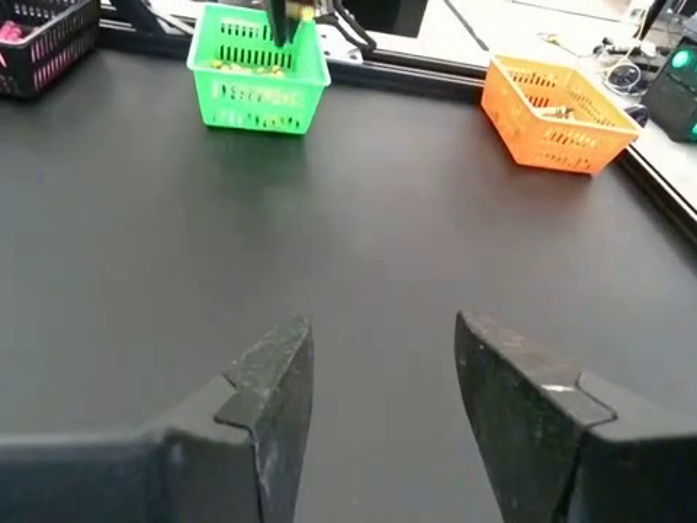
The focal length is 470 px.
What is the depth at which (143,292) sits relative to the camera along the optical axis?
0.27 metres

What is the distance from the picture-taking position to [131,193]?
0.32 m

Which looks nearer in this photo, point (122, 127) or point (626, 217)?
point (122, 127)

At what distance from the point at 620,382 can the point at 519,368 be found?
0.26 meters

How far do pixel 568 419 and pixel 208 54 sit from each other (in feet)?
1.55

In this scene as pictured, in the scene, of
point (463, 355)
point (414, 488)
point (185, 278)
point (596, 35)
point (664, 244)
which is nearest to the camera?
point (463, 355)

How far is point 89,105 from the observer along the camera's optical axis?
0.40 metres

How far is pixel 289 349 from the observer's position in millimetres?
85

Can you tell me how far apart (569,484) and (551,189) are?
42.5cm

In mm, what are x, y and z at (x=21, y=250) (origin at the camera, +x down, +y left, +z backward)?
(-6, 192, -269)

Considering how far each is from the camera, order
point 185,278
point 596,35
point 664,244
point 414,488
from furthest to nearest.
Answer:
point 596,35 > point 664,244 > point 185,278 > point 414,488

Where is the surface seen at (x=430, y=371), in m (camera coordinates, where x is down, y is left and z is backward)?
(0.061, -0.046, -0.265)

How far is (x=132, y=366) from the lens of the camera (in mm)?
231

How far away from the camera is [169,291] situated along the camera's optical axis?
0.27m

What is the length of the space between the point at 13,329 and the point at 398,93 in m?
0.44

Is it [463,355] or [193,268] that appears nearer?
[463,355]

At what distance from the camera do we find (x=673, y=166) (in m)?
2.45

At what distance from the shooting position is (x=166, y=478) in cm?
3.6

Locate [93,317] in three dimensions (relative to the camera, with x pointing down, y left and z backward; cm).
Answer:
(3.0, 13.6, -24.7)

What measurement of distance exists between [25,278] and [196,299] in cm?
9.4

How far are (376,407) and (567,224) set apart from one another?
25.8 cm

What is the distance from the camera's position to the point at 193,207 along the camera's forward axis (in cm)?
32.7
